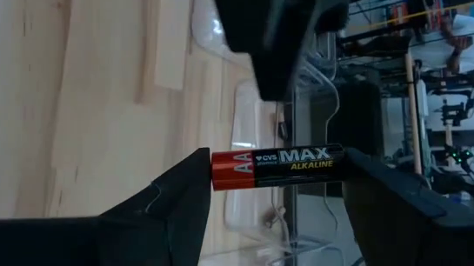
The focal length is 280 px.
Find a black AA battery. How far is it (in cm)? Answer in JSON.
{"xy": [280, 166], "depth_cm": 9.8}
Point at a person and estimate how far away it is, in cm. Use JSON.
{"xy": [470, 31], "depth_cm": 239.5}
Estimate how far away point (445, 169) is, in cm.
289.2
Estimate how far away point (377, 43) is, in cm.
280.6
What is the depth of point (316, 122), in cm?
63.2
